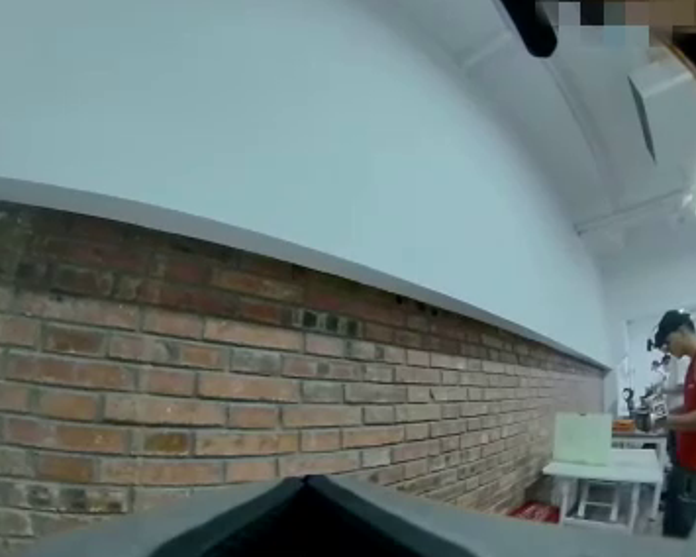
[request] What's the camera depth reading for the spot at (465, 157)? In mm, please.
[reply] Around 1307 millimeters
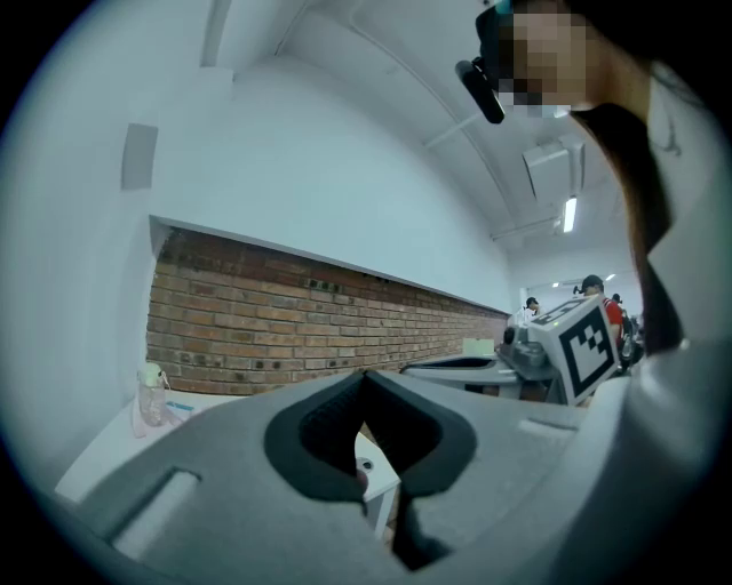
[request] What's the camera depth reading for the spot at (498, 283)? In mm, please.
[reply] Around 2890 millimeters
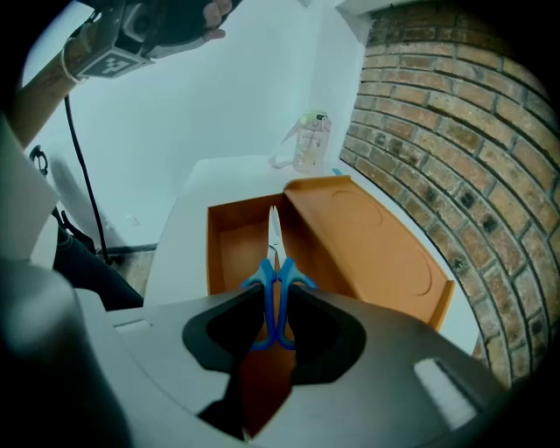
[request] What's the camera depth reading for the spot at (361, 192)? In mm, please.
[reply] Around 206 millimeters
